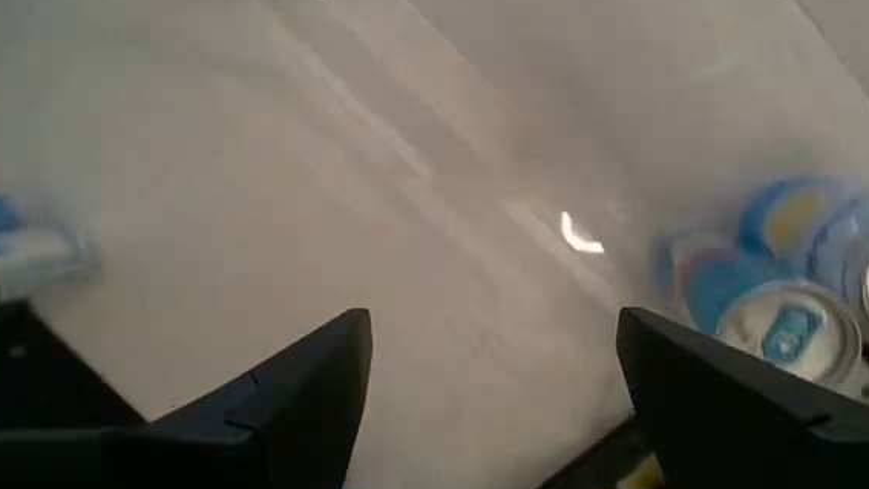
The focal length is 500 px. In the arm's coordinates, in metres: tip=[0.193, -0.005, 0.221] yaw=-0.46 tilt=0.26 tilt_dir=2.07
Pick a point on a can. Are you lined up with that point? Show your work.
Can: pixel (748, 302)
Going straight down, the gripper lands at: (542, 197)
Error right in the picture ≈ 0.090 m
Error up in the picture ≈ -0.026 m
Picture right, in the arm's axes = (cos(yaw), sin(yaw)) = (cos(-0.46), sin(-0.46)) = (0.896, -0.444)
Picture up, in the arm's axes = (-sin(yaw), cos(yaw)) = (0.444, 0.896)
Move = error right × picture right + error up × picture up = 0.090 × (0.896, -0.444) + (-0.026) × (0.444, 0.896) = (0.069, -0.063) m
New position = tip + move = (0.193, -0.005) + (0.069, -0.063) = (0.262, -0.068) m
Length of the move = √(0.069² + (-0.063)²) = 0.093 m
Lined up (within 0.02 m)? 0.093 ≥ 0.02, so no
